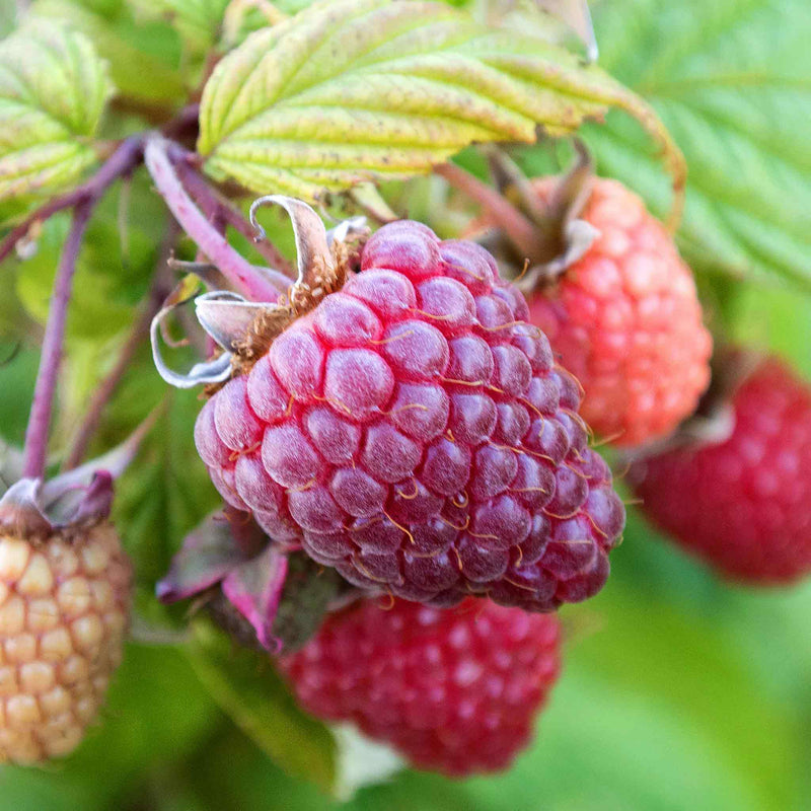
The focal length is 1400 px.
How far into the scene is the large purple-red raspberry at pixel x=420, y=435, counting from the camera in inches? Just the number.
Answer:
3.0
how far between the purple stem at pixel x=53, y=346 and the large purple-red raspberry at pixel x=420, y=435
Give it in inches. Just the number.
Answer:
1.1
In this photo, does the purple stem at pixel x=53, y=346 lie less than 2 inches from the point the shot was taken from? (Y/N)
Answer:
N
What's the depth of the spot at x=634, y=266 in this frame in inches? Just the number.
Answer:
4.1
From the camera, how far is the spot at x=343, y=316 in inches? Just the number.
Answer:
3.0
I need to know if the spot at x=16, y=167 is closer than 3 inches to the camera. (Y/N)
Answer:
N
